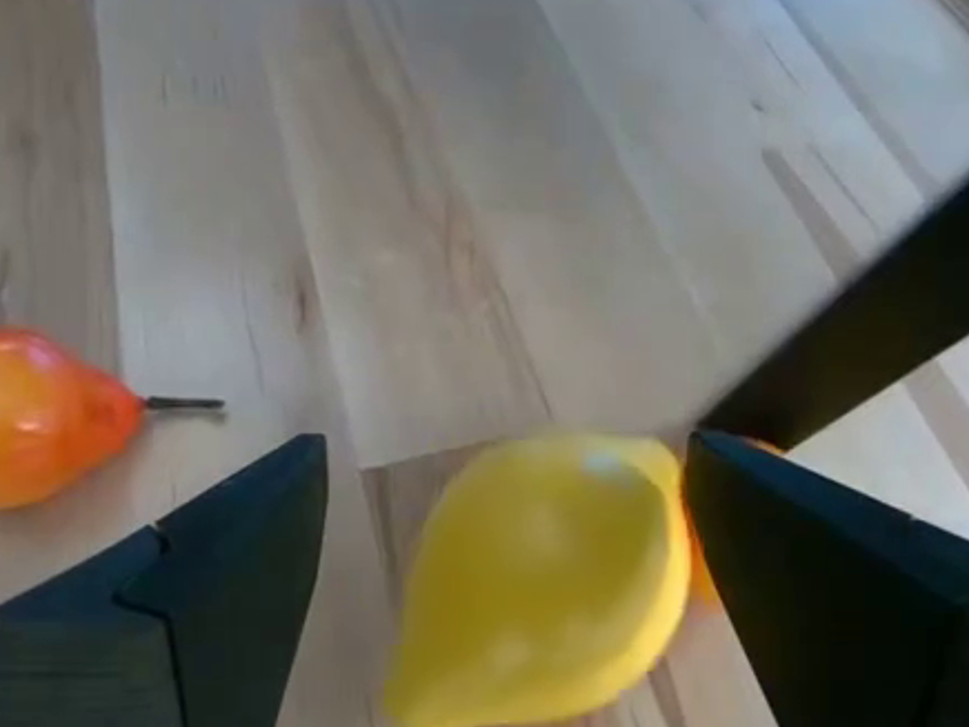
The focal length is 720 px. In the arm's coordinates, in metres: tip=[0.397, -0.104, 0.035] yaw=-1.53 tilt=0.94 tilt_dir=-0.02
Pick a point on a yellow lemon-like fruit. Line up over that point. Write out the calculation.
Yellow lemon-like fruit: pixel (538, 568)
Where the gripper would land: (511, 484)
Gap right in the picture ≈ 0.003 m
Gap up in the picture ≈ -0.013 m
Picture right, in the arm's axes = (cos(yaw), sin(yaw)) = (cos(-1.53), sin(-1.53)) = (0.041, -0.999)
Picture up, in the arm's axes = (-sin(yaw), cos(yaw)) = (0.999, 0.041)
Move = gap right · picture right + gap up · picture up = 0.003 · (0.041, -0.999) + (-0.013) · (0.999, 0.041) = (-0.013, -0.004) m
Goal = tip + move = (0.397, -0.104) + (-0.013, -0.004) = (0.384, -0.108) m
Distance to move = √((-0.013)² + (-0.004)²) = 0.014 m
Lined up already (within 0.02 m)? 0.014 < 0.02, so yes
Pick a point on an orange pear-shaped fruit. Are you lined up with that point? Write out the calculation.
Orange pear-shaped fruit: pixel (5, 416)
Where the gripper would land: (511, 484)
Gap right in the picture ≈ -0.086 m
Gap up in the picture ≈ 0.011 m
Picture right, in the arm's axes = (cos(yaw), sin(yaw)) = (cos(-1.53), sin(-1.53)) = (0.041, -0.999)
Picture up, in the arm's axes = (-sin(yaw), cos(yaw)) = (0.999, 0.041)
Move = gap right · picture right + gap up · picture up = -0.086 · (0.041, -0.999) + 0.011 · (0.999, 0.041) = (0.007, 0.086) m
Goal = tip + move = (0.397, -0.104) + (0.007, 0.086) = (0.404, -0.018) m
Distance to move = √(0.007² + 0.086²) = 0.086 m
Lined up (within 0.02 m)? 0.086 ≥ 0.02, so no
